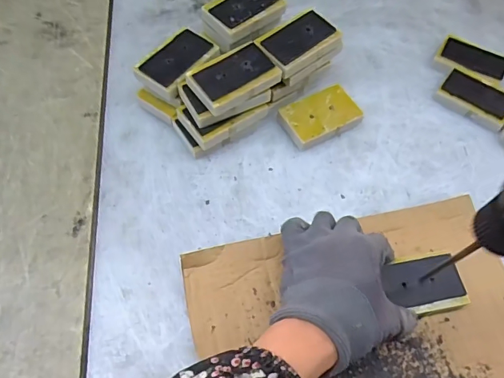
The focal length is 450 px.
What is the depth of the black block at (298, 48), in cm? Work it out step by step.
Edge pixels: (272, 61), (331, 23)
Real size ≈ 7.3 cm
Size in the image = sqrt((331 - 272)^2 + (61 - 23)^2) = 70 px
Distance from the camera = focal length * real size / size in the image = 450 * 7.3 / 70 = 46.9 cm
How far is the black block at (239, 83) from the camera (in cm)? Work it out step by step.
Edge pixels: (197, 96), (269, 58)
Real size ≈ 7.9 cm
Size in the image = sqrt((269 - 197)^2 + (96 - 58)^2) = 81 px
Distance from the camera = focal length * real size / size in the image = 450 * 7.9 / 81 = 43.9 cm
